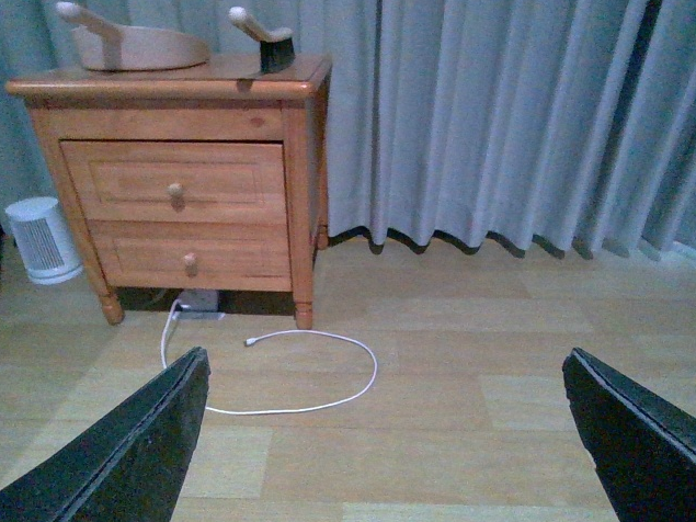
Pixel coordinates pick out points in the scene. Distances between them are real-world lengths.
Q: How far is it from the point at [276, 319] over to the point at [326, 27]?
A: 621 mm
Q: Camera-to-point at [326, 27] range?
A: 896 mm
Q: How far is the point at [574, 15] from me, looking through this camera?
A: 842 mm
